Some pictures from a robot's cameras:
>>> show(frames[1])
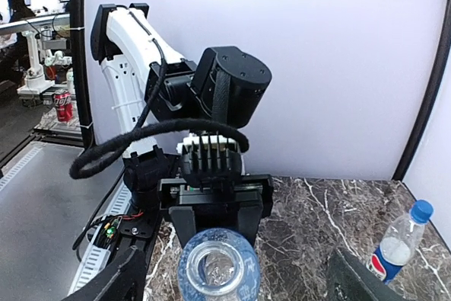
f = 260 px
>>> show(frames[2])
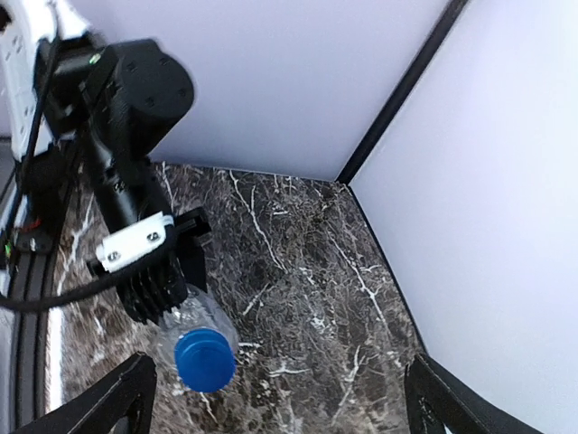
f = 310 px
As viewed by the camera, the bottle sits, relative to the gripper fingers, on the left.
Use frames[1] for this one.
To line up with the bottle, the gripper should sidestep right.
